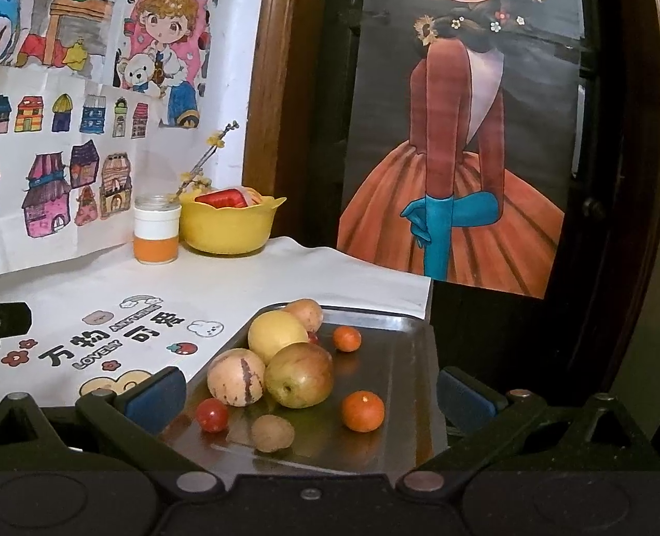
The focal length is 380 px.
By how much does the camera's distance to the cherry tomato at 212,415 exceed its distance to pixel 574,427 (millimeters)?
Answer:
188 mm
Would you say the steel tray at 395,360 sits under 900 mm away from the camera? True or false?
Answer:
True
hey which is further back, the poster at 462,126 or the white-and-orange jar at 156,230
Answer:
The poster
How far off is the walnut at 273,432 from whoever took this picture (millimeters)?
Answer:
238 mm
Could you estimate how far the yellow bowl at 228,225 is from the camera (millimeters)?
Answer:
636 mm
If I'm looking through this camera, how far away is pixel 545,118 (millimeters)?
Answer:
832 mm
